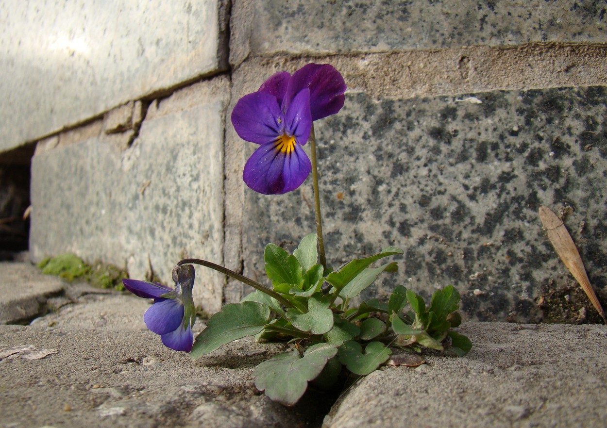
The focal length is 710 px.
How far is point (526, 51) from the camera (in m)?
0.249
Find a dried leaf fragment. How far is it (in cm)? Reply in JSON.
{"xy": [405, 359], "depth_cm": 20.0}
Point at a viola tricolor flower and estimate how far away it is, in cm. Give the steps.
Position in the image: (285, 124)
Endpoints: (252, 189), (317, 65)
Apparent size = sqrt((317 - 252)^2 + (189 - 65)^2) = 140 px
Actual size ≈ 4.1 cm
Distance from the camera = focal length * actual size / apparent size = 710 * 4.1 / 140 = 20.8 cm
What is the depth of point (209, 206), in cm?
27.6
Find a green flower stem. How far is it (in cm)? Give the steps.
Position in the image: (317, 199)
Endpoints: (312, 123), (324, 269)
Apparent size = sqrt((324 - 312)^2 + (269 - 123)^2) = 146 px
Actual size ≈ 4.4 cm
Distance from the camera = focal length * actual size / apparent size = 710 * 4.4 / 146 = 21.4 cm
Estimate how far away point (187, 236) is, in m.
0.288
